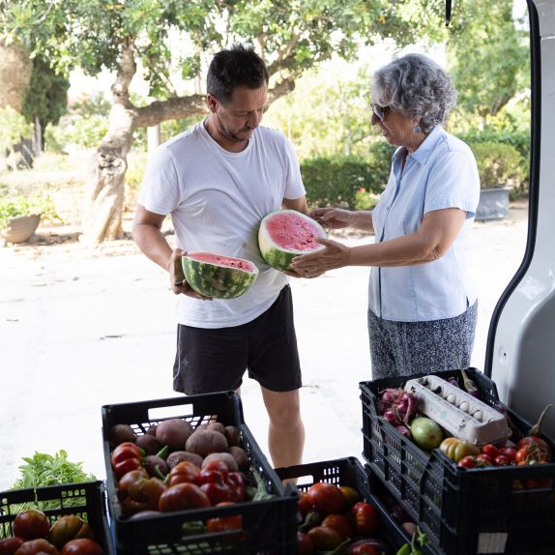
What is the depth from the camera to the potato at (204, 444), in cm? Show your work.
Edges: (185, 443), (228, 443)
Real size parallel to the image plane ≈ 12.4 cm
Apparent size = 228 − 185 = 43 px
Focal length ≈ 800 px
Depth = focal length × real size ÷ apparent size = 800 × 12.4 ÷ 43 = 230.7 cm
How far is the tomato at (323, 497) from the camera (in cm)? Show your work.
Edges: (306, 497), (345, 497)
Real size parallel to the image plane ≈ 12.6 cm
Apparent size = 345 − 306 = 39 px
Depth = focal length × real size ÷ apparent size = 800 × 12.6 ÷ 39 = 258.5 cm
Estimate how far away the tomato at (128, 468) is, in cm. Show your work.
Edges: (113, 471), (142, 465)
Real size parallel to the image plane ≈ 8.2 cm
Apparent size = √((142 − 113)² + (471 − 465)²) = 30 px
Depth = focal length × real size ÷ apparent size = 800 × 8.2 ÷ 30 = 218.7 cm
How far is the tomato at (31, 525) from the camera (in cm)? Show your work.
Edges: (12, 525), (50, 525)
Real size parallel to the image plane ≈ 11.5 cm
Apparent size = 50 − 12 = 38 px
Depth = focal length × real size ÷ apparent size = 800 × 11.5 ÷ 38 = 242.1 cm
